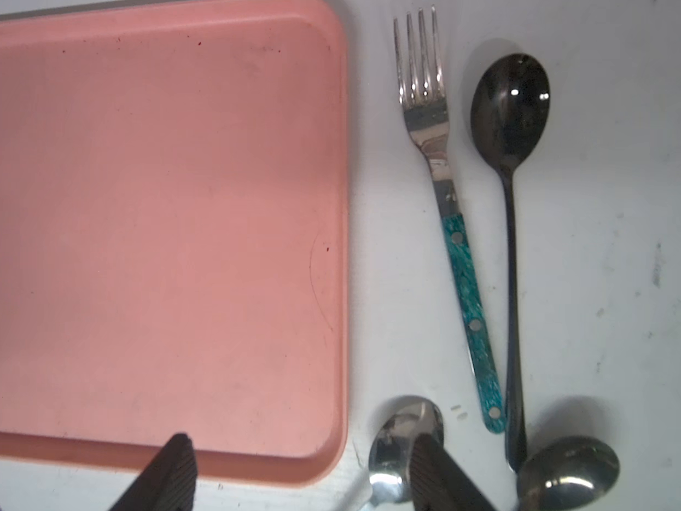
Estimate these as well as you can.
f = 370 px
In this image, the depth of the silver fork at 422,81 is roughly 21.3 cm.
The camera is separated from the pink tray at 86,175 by 24.5 cm.
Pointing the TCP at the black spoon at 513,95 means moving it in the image up.
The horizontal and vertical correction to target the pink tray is 14.4 cm left and 1.6 cm up.
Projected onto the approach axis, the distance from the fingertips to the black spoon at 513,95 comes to 14.0 cm.
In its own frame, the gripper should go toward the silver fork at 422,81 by 6.8 cm right and 7.1 cm up.
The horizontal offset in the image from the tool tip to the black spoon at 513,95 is 10.8 cm right.
